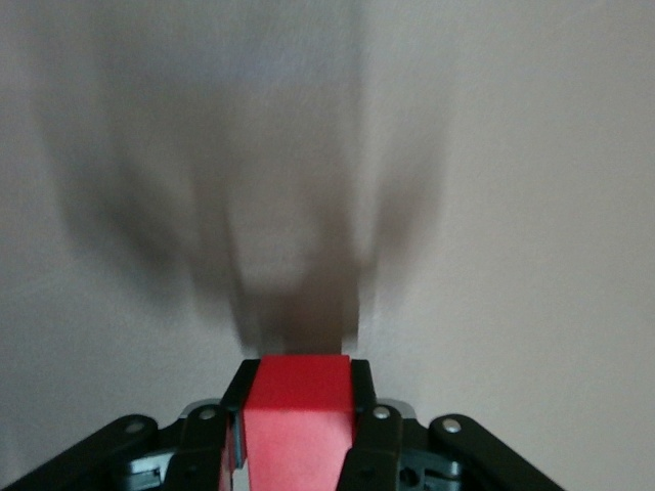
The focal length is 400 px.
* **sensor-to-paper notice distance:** No paper notice in this image.
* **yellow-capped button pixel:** Can't see any yellow-capped button.
* **straight-line distance the spot at pixel (373, 147) to the red cube at (300, 421):** 9.3 centimetres.
